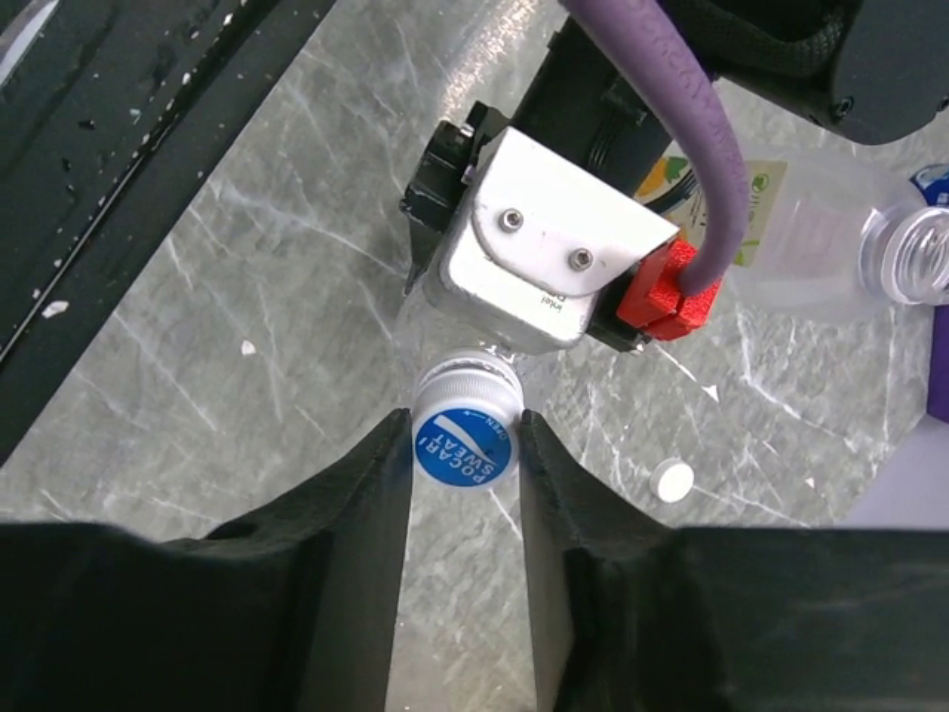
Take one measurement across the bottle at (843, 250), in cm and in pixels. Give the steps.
Physical span ≈ 7.6 cm
Edges: (832, 322), (857, 160)
Span in the image = √((857 − 832)² + (322 − 160)²) = 164 px
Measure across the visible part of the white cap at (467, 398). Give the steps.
Physical span ≈ 3.6 cm
Edges: (467, 350), (467, 487)
Span in the image = 487 − 350 = 137 px
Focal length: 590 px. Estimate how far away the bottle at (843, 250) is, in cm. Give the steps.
Depth = focal length × physical span / span in the image = 590 × 7.6 / 164 = 27.3 cm
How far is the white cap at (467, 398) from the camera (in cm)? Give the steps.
Depth = focal length × physical span / span in the image = 590 × 3.6 / 137 = 15.5 cm
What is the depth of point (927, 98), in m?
0.14
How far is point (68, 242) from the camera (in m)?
0.31
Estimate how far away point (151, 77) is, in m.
0.30
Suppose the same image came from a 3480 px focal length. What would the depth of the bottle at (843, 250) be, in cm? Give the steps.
Depth = focal length × physical span / span in the image = 3480 × 7.6 / 164 = 161.3 cm
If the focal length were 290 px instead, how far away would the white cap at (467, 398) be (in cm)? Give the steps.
Depth = focal length × physical span / span in the image = 290 × 3.6 / 137 = 7.6 cm
